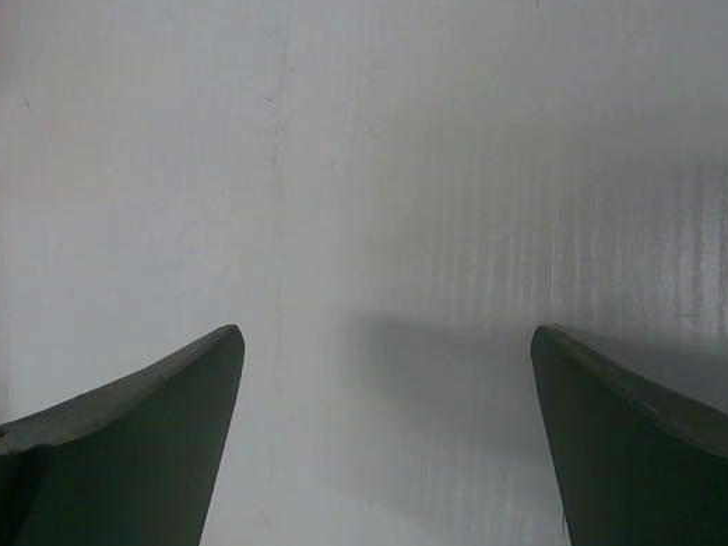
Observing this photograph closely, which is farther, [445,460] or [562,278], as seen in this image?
[445,460]

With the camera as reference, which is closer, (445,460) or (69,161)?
(445,460)

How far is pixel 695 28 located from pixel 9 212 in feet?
1.593

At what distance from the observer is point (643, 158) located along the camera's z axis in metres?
0.135

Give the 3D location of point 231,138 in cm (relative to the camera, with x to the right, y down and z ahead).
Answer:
(-6.2, -6.2, 25.9)

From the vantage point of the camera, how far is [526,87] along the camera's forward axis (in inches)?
6.20

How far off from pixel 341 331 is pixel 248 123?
0.108 metres

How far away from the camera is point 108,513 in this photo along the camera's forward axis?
0.270 ft

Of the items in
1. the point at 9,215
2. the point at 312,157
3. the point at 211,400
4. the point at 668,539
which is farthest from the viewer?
the point at 9,215

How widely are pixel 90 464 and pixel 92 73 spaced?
1.152 ft

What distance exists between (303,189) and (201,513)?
0.134 meters

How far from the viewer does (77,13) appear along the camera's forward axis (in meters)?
0.377

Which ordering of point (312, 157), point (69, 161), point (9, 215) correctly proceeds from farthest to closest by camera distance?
point (9, 215)
point (69, 161)
point (312, 157)

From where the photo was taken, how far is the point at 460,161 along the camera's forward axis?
0.563 feet

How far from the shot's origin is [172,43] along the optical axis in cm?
29.6

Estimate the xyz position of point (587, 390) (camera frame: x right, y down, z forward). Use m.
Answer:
(0.046, 0.024, 0.109)

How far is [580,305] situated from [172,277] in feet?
0.724

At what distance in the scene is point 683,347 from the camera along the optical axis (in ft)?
0.421

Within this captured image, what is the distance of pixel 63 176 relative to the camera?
38.6 centimetres

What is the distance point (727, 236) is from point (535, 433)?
0.236 ft

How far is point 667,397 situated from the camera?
0.308 ft

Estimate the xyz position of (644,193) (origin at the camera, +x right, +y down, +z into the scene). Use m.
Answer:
(0.071, -0.020, 0.135)
